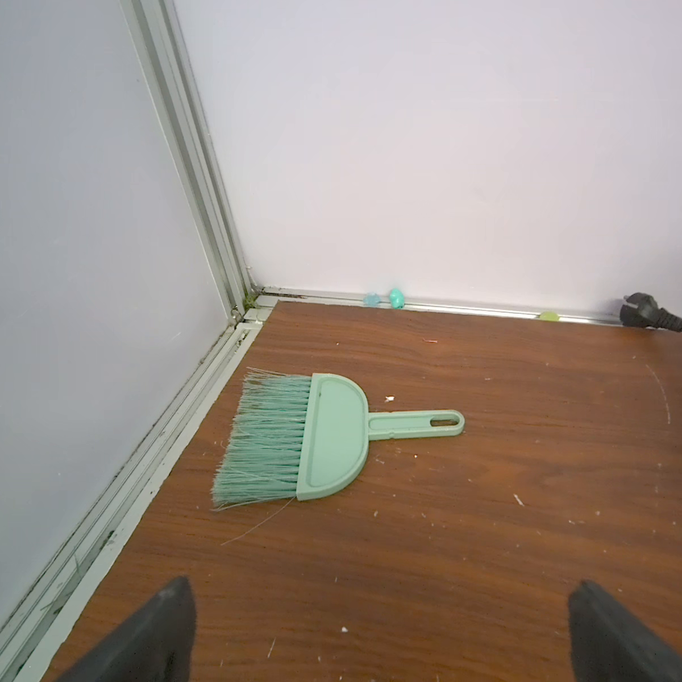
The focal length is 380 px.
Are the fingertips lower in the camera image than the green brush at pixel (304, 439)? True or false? true
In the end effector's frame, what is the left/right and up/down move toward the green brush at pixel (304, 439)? left by 5.6 centimeters, down by 10.1 centimeters
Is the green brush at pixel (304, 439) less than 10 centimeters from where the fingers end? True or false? false
